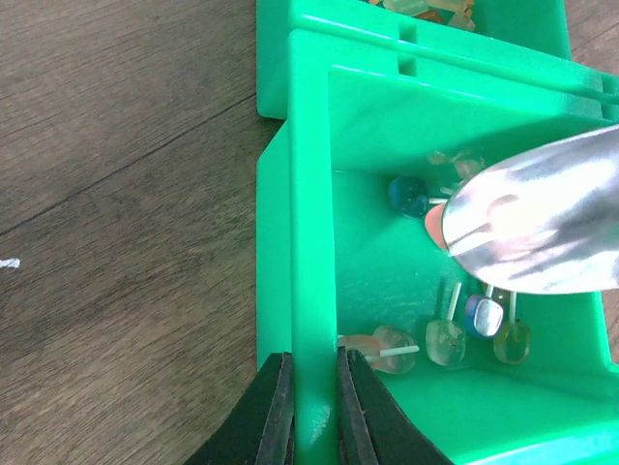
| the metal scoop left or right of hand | right |
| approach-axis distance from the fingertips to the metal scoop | 2.2 in |
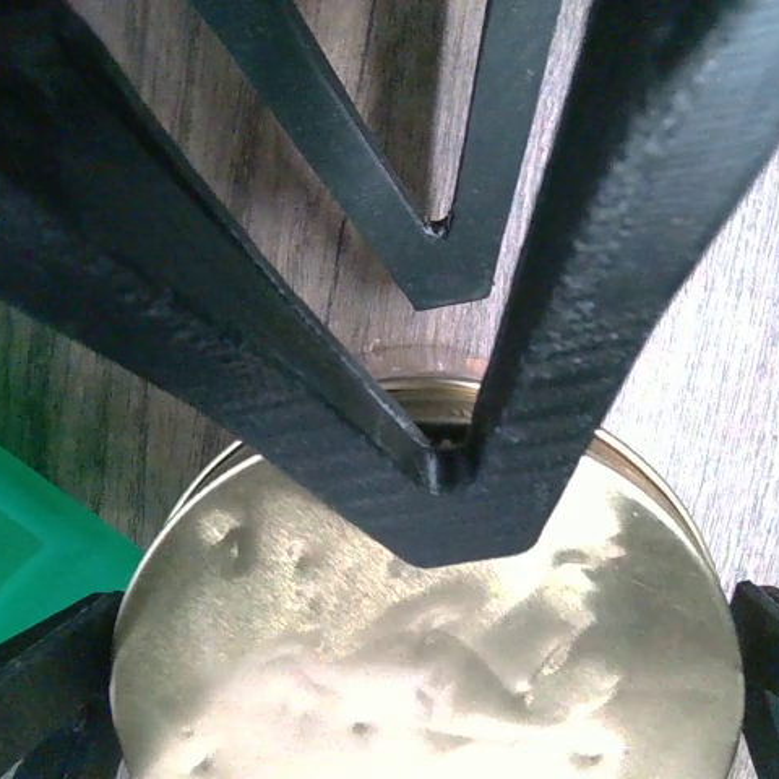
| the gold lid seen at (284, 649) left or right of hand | left |
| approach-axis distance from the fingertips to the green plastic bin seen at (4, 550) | 0.6 in |
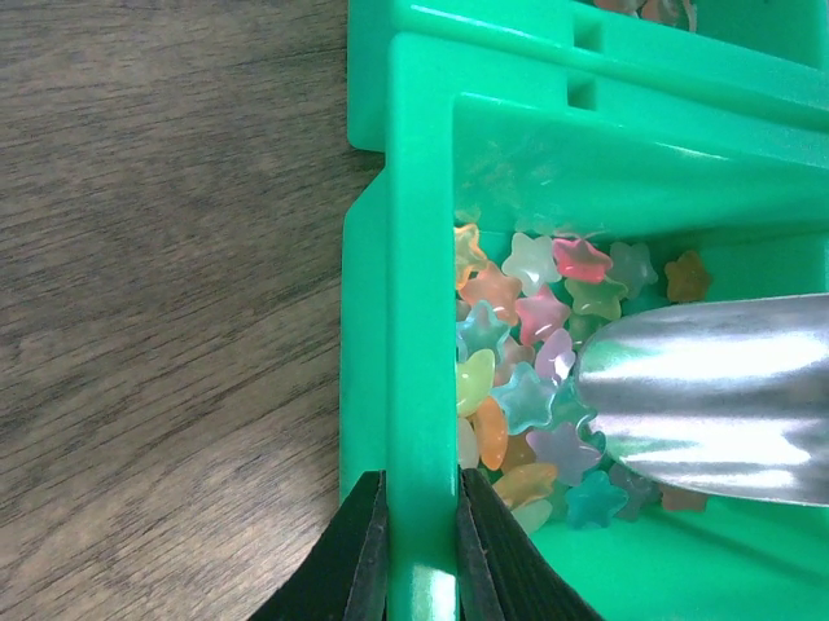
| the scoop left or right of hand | right |
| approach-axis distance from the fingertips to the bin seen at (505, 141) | 1.4 in |
